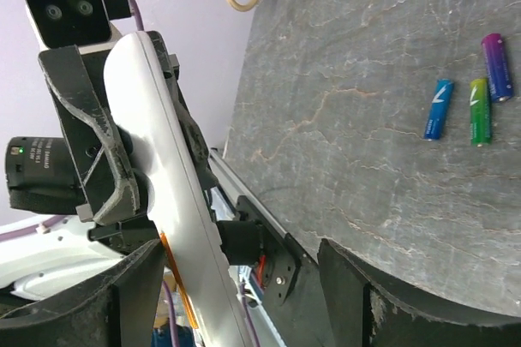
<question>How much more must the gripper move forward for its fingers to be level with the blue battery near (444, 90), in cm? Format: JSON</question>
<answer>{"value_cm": 12.9}</answer>
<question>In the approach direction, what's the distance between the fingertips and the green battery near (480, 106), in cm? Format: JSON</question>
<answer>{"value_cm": 10.1}</answer>
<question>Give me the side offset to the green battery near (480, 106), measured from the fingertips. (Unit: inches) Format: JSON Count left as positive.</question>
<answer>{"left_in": -6.0}</answer>
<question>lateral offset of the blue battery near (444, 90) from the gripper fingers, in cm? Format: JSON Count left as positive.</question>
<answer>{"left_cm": -14.5}</answer>
